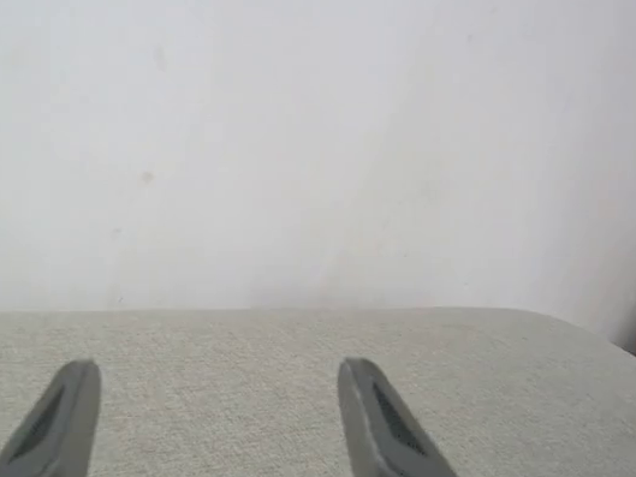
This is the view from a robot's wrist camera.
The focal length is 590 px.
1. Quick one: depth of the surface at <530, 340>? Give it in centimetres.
Around 50.5 cm
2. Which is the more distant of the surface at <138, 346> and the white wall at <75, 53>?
The white wall at <75, 53>
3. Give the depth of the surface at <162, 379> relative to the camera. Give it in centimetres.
Around 28.3 cm
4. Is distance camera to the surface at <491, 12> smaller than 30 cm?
No
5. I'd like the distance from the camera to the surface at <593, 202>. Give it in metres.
Around 0.799 m
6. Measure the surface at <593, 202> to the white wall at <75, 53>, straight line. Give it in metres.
Around 0.656 m
